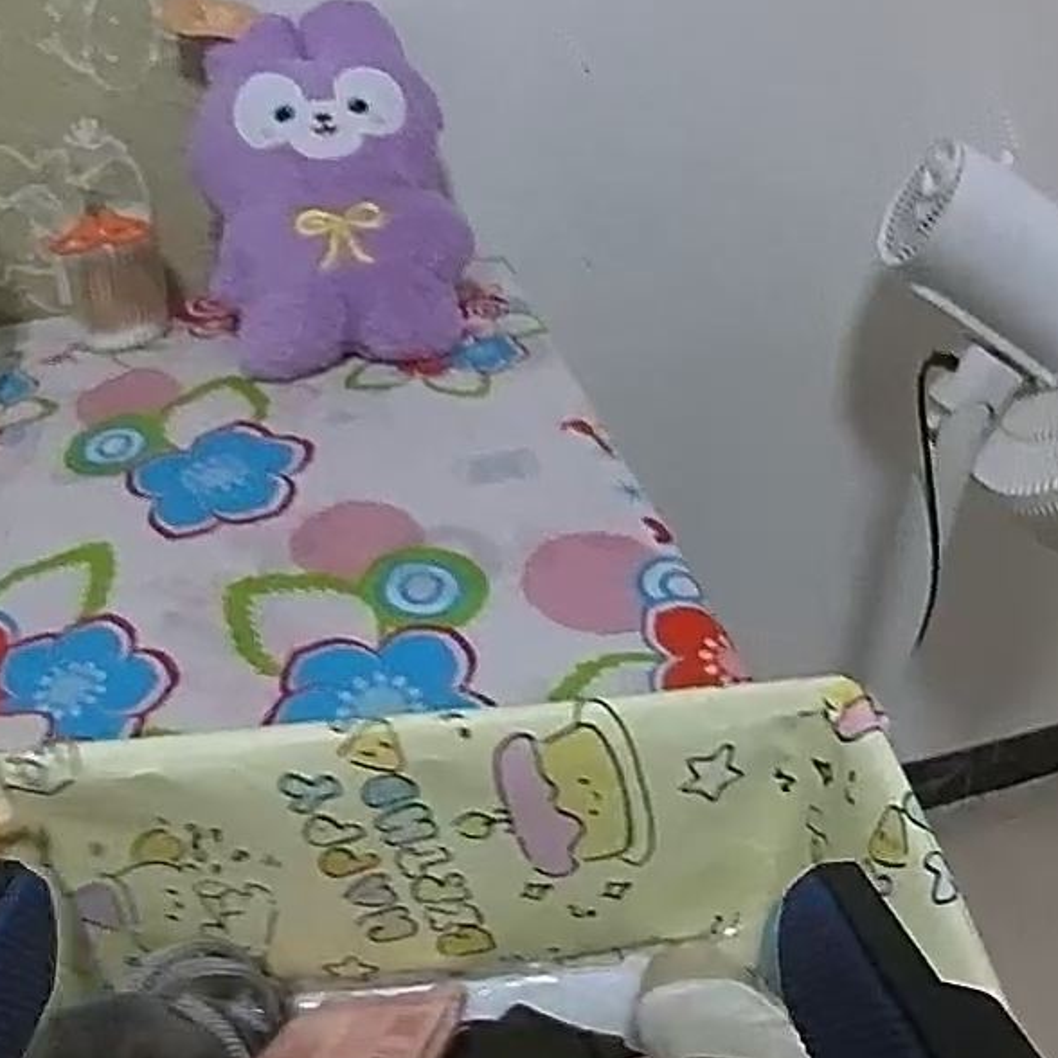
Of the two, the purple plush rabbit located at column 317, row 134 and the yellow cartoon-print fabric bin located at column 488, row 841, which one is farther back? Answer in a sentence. The purple plush rabbit lies farther out.
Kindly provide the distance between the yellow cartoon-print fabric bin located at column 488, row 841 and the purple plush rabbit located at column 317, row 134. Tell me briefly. 42.1 centimetres
